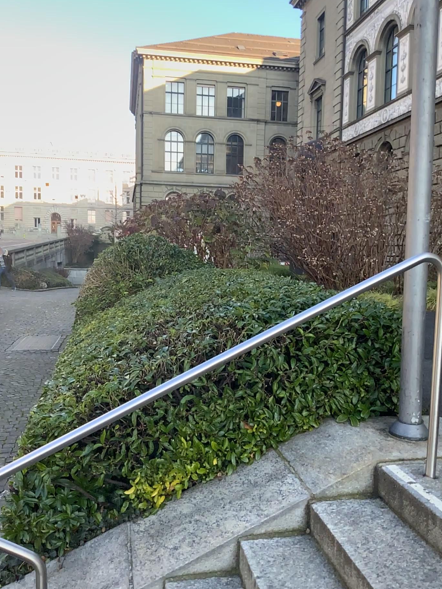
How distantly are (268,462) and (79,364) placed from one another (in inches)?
63.0

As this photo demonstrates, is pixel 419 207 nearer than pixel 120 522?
Yes

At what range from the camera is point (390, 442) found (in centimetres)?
262

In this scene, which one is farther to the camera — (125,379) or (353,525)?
(125,379)

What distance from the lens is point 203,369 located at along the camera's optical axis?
2.45 m

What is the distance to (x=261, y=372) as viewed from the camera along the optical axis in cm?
295

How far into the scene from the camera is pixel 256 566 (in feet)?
6.96

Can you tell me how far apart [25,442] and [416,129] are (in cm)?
271

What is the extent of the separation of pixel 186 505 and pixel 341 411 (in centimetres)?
102

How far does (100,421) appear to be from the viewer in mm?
2035

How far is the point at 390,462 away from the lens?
241cm

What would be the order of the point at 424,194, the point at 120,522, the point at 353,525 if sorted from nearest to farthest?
1. the point at 353,525
2. the point at 424,194
3. the point at 120,522

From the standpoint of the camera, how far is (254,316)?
346 cm

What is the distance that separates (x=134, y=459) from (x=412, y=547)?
5.41 ft

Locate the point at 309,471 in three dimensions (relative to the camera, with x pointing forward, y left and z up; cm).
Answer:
(256, -44, -88)

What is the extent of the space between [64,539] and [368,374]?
1963 millimetres

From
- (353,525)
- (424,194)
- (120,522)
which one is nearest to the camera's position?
(353,525)

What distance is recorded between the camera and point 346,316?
10.3 feet

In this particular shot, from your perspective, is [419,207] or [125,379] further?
[125,379]

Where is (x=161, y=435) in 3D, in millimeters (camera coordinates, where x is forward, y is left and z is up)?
(2898, 331, -789)

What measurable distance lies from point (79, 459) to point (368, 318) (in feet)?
6.18

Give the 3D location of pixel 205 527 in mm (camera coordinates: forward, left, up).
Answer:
(2481, 74, -1114)

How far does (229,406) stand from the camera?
2.89 meters
